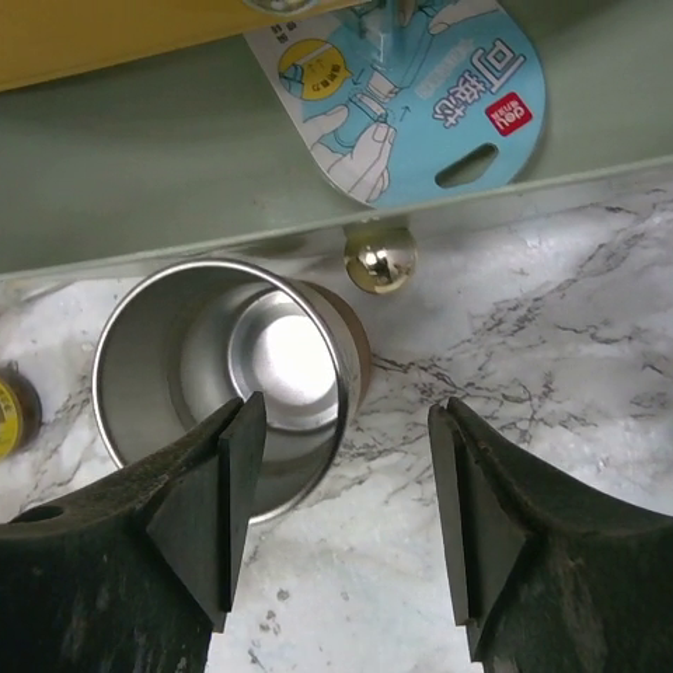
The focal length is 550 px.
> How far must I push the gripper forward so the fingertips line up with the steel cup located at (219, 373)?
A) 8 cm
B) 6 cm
B) 6 cm
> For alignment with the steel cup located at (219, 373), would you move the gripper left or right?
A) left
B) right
A) left
